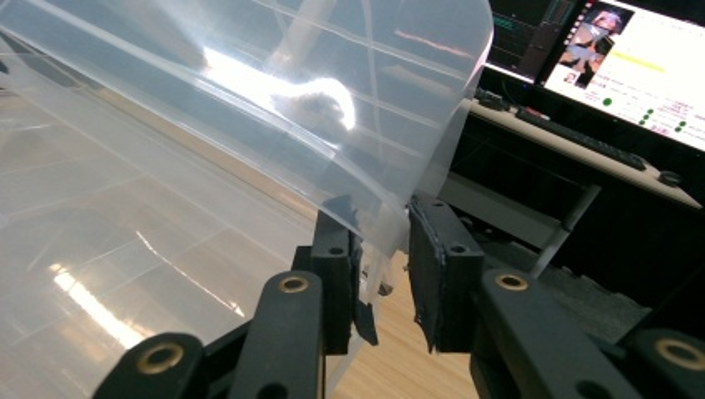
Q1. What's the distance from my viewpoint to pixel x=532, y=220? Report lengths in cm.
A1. 155.9 centimeters

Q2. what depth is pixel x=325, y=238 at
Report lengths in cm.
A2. 8.7 centimeters

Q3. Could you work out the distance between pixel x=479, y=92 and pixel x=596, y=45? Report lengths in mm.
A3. 404 millimeters

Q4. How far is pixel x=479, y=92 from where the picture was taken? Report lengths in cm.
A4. 143.8 centimeters

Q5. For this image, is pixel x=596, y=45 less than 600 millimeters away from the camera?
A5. no

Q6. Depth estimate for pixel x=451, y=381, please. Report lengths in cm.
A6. 32.6 centimeters

